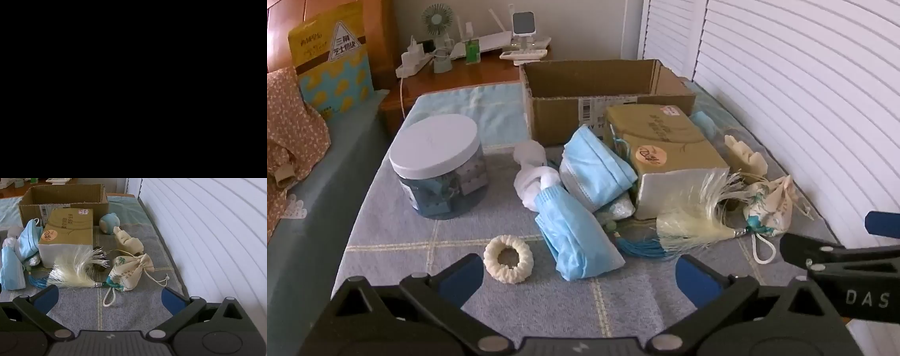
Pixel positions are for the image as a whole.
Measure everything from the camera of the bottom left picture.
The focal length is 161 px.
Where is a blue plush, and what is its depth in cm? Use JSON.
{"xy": [109, 223], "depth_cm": 35.9}
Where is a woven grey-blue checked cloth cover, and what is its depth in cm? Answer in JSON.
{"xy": [82, 309], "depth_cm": 23.5}
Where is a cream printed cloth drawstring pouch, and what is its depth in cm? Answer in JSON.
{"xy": [129, 273], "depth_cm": 25.0}
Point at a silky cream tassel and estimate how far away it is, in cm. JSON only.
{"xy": [75, 273], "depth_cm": 26.8}
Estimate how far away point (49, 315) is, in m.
0.217
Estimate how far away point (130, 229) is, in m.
0.398
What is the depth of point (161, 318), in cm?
23.0
